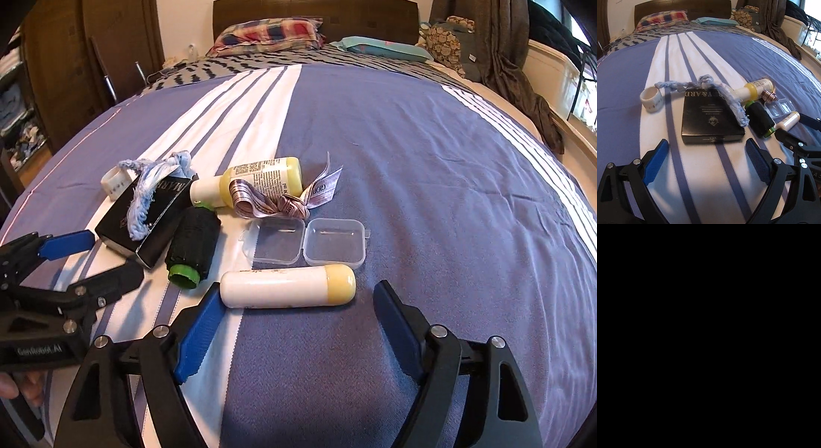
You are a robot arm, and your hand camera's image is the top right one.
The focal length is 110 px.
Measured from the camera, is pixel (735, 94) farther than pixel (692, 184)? yes
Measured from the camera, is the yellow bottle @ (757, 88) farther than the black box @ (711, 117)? yes
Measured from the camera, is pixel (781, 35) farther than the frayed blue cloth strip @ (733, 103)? yes
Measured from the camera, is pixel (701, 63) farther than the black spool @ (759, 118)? yes
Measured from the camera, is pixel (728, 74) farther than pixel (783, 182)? yes
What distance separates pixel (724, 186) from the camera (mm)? 90 mm
